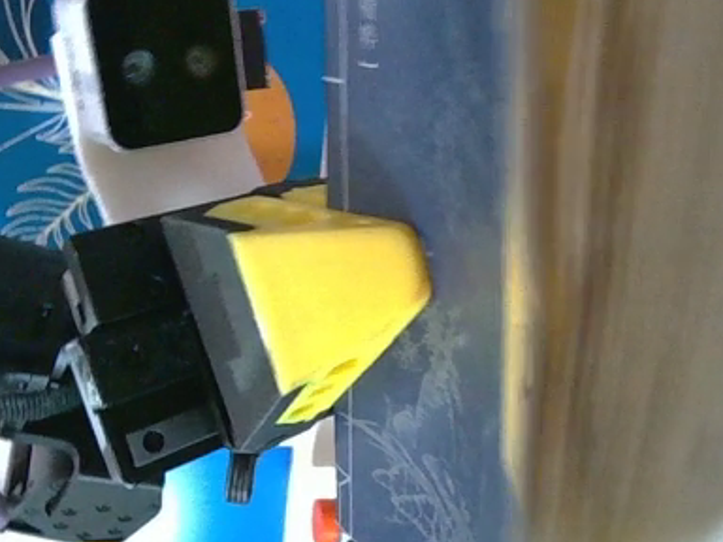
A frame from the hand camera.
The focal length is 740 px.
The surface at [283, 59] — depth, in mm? roughly 771 millimeters
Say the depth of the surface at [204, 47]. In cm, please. roughly 20.6 centimeters
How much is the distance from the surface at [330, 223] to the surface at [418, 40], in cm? roughly 3.9 centimeters
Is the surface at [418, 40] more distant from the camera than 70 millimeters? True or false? true
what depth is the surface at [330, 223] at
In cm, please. roughly 15.1 centimeters
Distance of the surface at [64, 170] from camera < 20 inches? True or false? false
